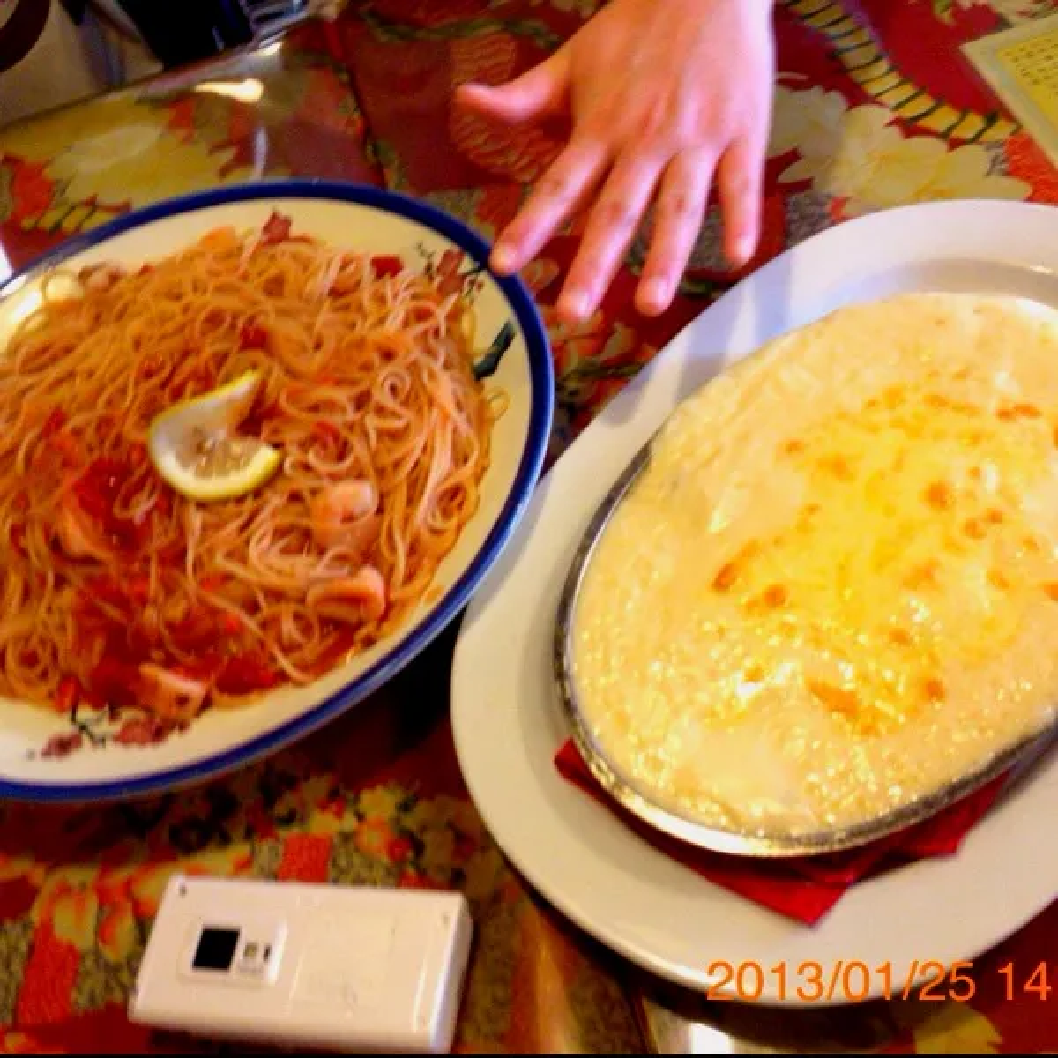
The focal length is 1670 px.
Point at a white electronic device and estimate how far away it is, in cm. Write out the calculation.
Location: (305, 965)
Edges: (143, 958), (464, 972)
Apparent size = sqrt((464 - 143)^2 + (972 - 958)^2) = 321 px
Real size ≈ 9.8 cm
Distance from the camera = focal length * real size / apparent size = 1670 * 9.8 / 321 = 51.0 cm
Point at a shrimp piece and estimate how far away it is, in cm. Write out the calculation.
Location: (350, 596)
Edges: (307, 603), (385, 591)
Apparent size = sqrt((385 - 307)^2 + (603 - 591)^2) = 79 px
Real size ≈ 2.7 cm
Distance from the camera = focal length * real size / apparent size = 1670 * 2.7 / 79 = 57.1 cm
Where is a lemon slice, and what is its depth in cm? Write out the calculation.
Location: (212, 445)
Edges: (159, 473), (260, 383)
Apparent size = sqrt((260 - 159)^2 + (473 - 383)^2) = 135 px
Real size ≈ 5.0 cm
Distance from the camera = focal length * real size / apparent size = 1670 * 5.0 / 135 = 61.9 cm
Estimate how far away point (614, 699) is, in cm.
53.0
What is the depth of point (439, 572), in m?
0.575
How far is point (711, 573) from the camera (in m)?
0.542
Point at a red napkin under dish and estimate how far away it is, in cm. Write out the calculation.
Location: (803, 873)
Edges: (559, 771), (951, 852)
Apparent size = sqrt((951 - 559)^2 + (852 - 771)^2) = 400 px
Real size ≈ 11.8 cm
Distance from the camera = focal length * real size / apparent size = 1670 * 11.8 / 400 = 49.3 cm
